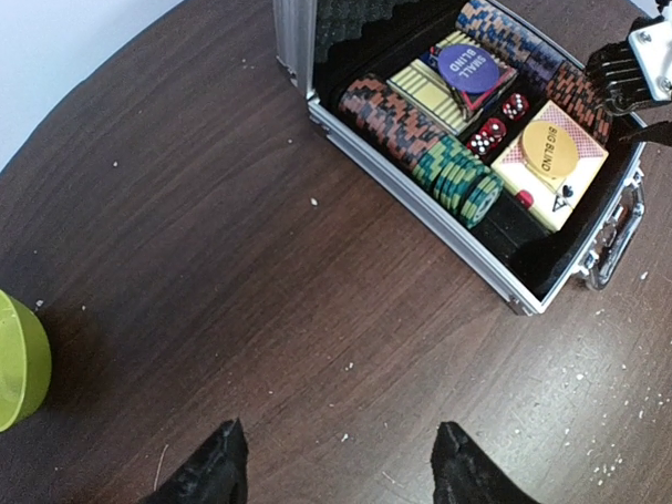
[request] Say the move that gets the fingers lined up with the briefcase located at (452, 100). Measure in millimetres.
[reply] right: 81 millimeters and up: 83 millimeters
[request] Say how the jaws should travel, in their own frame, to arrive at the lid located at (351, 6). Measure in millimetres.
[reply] right: 7 millimeters, up: 144 millimeters and forward: 188 millimeters
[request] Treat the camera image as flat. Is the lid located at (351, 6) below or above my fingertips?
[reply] above
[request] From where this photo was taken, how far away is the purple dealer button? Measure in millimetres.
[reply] 237 millimeters
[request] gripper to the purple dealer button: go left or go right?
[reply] right
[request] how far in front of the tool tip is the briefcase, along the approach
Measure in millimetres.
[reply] 207 millimeters
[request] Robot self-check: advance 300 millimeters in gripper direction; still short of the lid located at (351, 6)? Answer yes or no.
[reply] no
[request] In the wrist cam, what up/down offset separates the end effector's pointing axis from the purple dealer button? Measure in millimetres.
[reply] up: 109 millimeters
